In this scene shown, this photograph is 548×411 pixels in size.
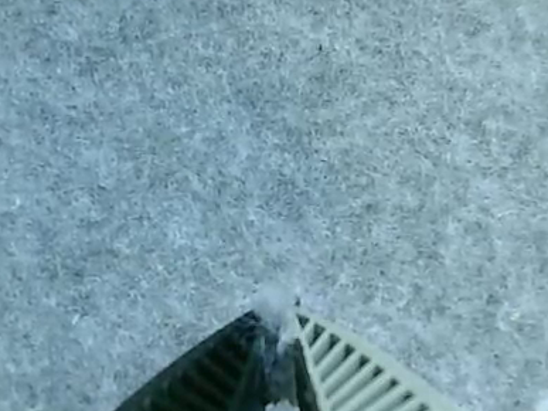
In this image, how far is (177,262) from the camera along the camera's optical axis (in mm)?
172

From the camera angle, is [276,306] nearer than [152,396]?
No

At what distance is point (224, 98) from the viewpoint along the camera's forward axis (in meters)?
0.176

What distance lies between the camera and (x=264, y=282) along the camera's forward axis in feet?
0.553

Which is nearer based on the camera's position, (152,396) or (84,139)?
(152,396)

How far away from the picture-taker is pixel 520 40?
169 millimetres

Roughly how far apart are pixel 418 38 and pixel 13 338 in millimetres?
134

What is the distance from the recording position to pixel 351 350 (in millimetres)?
113

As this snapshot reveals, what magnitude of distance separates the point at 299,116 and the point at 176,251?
0.160 feet

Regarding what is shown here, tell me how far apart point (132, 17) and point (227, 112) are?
0.038 metres

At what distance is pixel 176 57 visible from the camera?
0.179m

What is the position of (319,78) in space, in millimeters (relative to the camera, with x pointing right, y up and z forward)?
(12, 34, 174)

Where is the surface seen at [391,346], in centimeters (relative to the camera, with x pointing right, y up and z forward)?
(3.0, -3.7, 16.3)

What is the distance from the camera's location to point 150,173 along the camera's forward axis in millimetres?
176

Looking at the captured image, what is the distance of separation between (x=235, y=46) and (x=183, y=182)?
1.57 inches

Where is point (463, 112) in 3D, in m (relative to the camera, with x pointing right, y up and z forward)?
(0.050, 0.025, 0.168)

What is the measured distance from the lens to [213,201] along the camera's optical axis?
0.173 meters

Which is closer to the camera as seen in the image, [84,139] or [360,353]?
[360,353]

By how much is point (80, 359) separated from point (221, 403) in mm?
80

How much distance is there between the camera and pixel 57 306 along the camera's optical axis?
0.174m

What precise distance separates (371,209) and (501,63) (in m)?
0.052
